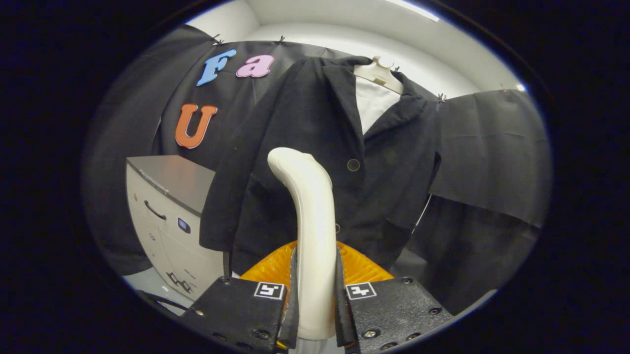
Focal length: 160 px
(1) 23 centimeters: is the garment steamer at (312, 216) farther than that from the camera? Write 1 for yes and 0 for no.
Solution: 0
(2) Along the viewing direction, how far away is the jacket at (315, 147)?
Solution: 24.8 centimeters
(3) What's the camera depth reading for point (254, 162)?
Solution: 23.7 centimeters
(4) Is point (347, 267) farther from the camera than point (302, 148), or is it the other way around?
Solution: point (302, 148)
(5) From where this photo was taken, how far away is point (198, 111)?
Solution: 62.1 centimeters
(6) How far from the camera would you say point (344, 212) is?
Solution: 25.5 centimeters
